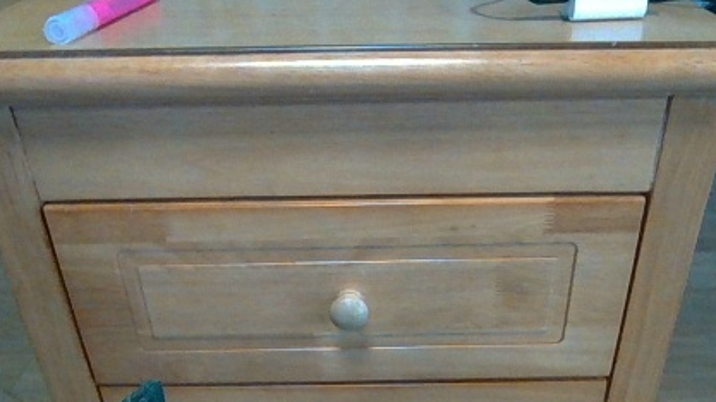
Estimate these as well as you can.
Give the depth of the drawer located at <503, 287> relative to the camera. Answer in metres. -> About 0.449 metres from the camera.
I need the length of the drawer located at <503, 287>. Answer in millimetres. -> It measures roughly 368 millimetres.
